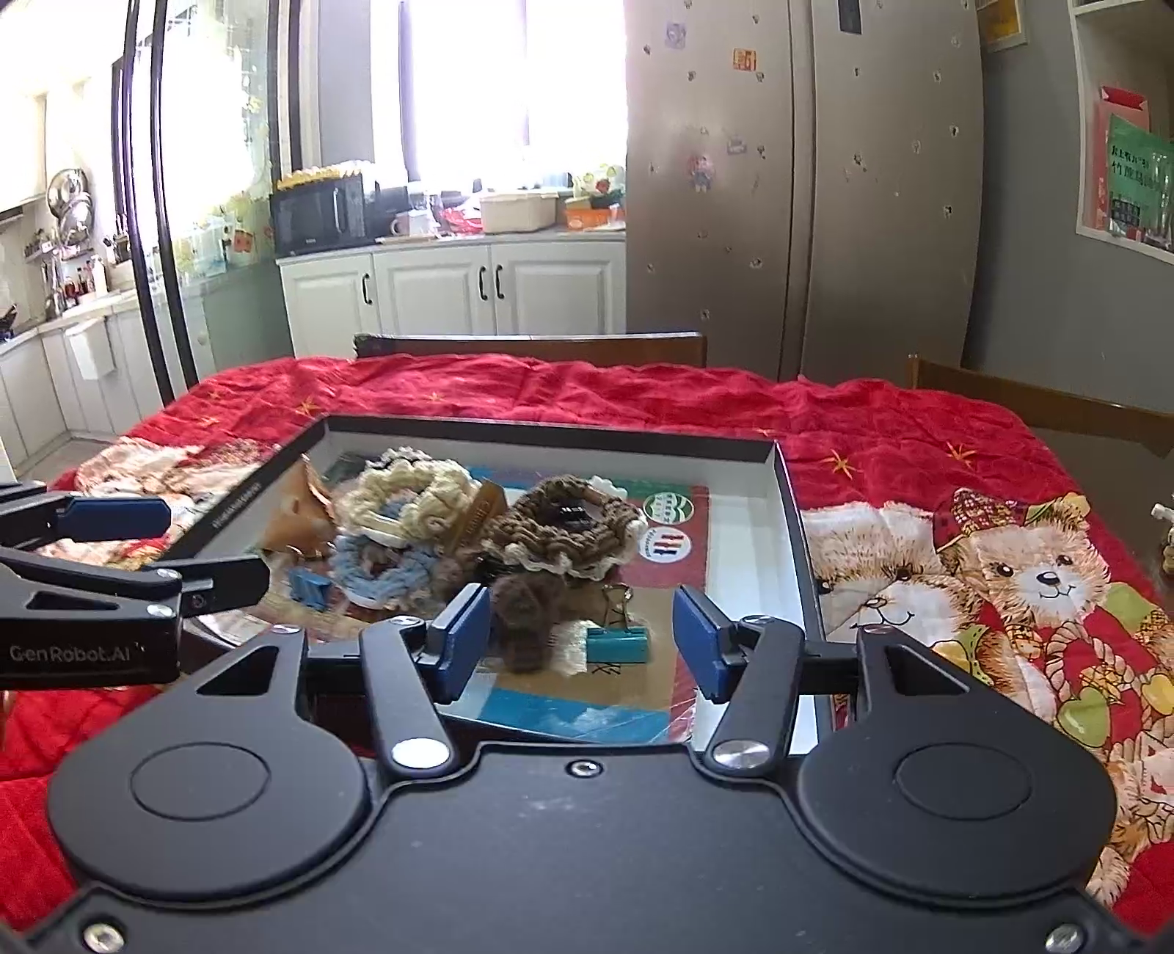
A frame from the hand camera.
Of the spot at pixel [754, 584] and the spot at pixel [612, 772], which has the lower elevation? It's the spot at pixel [754, 584].
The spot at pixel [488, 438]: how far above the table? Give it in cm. It's 2.3 cm up.
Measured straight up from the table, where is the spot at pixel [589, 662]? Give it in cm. It's 0.0 cm up.
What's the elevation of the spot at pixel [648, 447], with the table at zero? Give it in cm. It's 2.4 cm up.
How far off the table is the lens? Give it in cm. The camera is at 18.8 cm.
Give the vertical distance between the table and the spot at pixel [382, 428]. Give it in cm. Its height is 2.6 cm.
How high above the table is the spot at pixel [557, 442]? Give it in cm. Its height is 2.3 cm.
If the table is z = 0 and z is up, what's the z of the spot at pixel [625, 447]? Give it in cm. Its height is 2.3 cm.
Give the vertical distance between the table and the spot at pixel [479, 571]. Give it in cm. It's 3.8 cm up.
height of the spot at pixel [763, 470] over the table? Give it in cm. It's 1.8 cm up.
